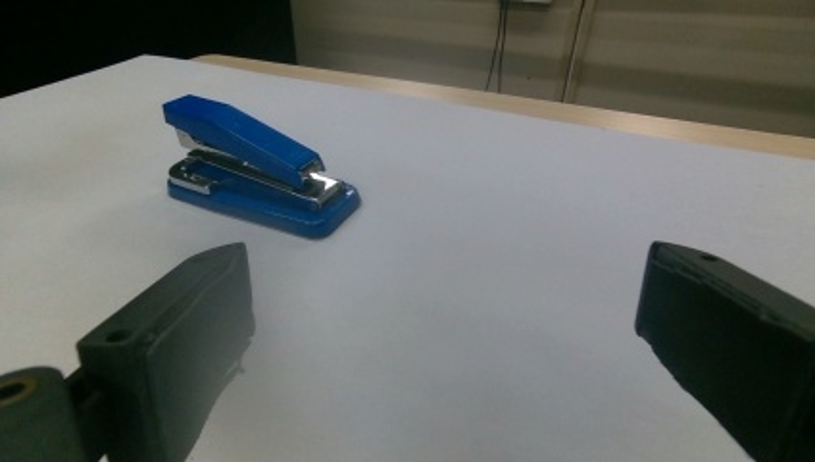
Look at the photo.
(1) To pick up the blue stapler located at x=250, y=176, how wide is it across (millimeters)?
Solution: Roughly 58 mm.
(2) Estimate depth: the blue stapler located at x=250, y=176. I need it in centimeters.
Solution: Estimated at 25.9 cm.
